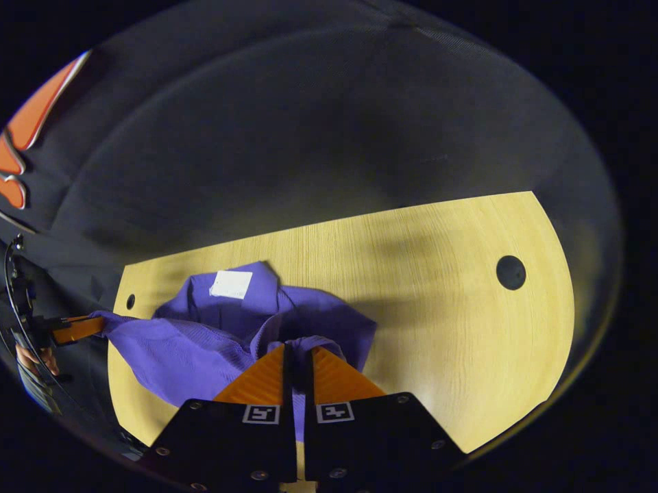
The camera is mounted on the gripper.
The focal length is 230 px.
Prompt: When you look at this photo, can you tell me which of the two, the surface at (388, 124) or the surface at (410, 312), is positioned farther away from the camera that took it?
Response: The surface at (410, 312)

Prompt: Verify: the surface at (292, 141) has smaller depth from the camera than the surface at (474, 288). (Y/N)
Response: Y

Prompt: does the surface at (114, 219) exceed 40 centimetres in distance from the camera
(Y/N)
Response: N

